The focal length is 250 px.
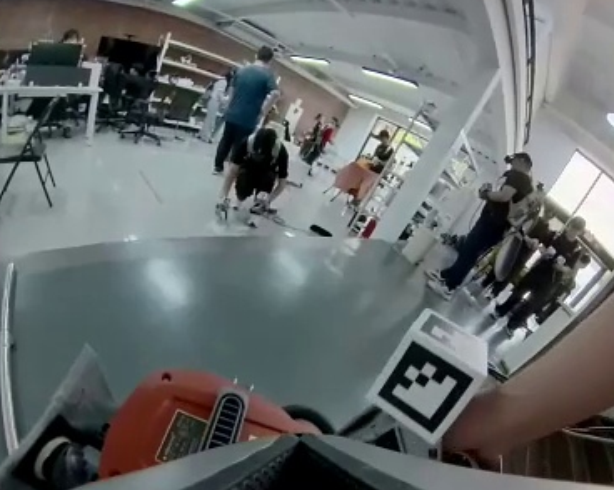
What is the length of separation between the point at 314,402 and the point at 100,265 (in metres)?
1.00

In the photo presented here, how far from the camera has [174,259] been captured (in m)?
1.09

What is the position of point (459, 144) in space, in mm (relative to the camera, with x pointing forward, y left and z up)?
(2675, -1693, 1206)

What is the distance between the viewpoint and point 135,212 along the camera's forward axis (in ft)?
6.10

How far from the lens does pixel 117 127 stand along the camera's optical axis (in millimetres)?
3857

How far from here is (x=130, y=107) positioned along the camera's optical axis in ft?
12.04

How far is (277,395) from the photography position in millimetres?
715

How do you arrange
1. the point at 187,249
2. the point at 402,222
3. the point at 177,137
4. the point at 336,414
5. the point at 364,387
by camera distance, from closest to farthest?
1. the point at 336,414
2. the point at 364,387
3. the point at 187,249
4. the point at 402,222
5. the point at 177,137

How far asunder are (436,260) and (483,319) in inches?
35.42

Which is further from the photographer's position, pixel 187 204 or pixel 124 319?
pixel 187 204

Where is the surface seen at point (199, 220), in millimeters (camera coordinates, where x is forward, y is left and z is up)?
(2154, 933, 238)

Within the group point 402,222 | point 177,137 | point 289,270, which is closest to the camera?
point 289,270

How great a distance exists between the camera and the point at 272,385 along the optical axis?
29.22 inches

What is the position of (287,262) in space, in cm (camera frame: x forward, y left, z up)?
(152.3, 11.5, -10.3)

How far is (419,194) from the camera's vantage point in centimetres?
289.2

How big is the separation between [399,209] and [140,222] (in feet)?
8.84

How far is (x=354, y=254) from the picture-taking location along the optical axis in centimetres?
219.2

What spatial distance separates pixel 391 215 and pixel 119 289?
114.97 inches

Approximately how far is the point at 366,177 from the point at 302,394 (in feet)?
14.48

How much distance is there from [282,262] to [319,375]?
76.4cm

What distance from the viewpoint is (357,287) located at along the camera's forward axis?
5.487 feet

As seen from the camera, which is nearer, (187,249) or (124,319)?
(124,319)

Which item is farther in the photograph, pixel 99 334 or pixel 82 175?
pixel 82 175
